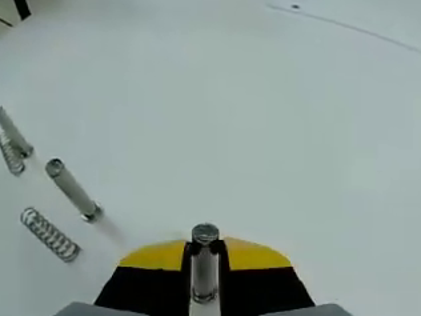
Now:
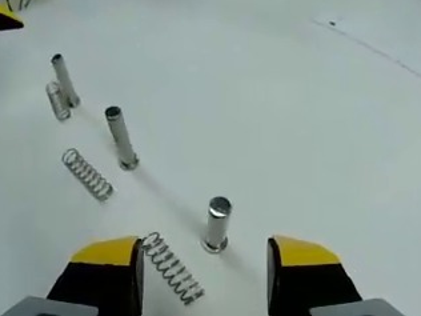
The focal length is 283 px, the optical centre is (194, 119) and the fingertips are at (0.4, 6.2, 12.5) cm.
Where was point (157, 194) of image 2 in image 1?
[127, 243]
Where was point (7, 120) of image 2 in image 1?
out of view
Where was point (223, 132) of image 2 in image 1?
[190, 156]
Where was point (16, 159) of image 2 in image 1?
out of view
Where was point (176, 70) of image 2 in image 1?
[131, 93]
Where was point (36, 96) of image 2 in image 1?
out of view
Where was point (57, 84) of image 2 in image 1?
[7, 135]
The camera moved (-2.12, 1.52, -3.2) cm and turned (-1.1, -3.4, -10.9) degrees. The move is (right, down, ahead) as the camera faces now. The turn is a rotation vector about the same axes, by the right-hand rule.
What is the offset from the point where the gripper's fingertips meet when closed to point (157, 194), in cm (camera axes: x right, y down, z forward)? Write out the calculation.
In image 1: (127, 243)
Lens distortion: too large to triangulate
Estimated depth ≈ 20.5 cm
Right of the camera ≈ -2.7 cm
Down from the camera ≈ 5.6 cm
From the fingertips = (right, down, depth) - fingertips = (-2.7, 5.6, 20.5) - (0.4, 6.2, 12.5) = (-3.1, -0.6, 8.0) cm
Would the fingertips close on that exact spot? no
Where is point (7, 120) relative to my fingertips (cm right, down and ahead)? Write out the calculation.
In image 1: out of view, so can't triangulate
Estimated depth ≈ 26.1 cm
Right of the camera ≈ -20.4 cm
Down from the camera ≈ 0.1 cm
From the fingertips = (right, down, depth) - fingertips = (-20.4, 0.1, 26.1) - (0.4, 6.2, 12.5) = (-20.8, -6.1, 13.6) cm
Would the fingertips close on that exact spot? no
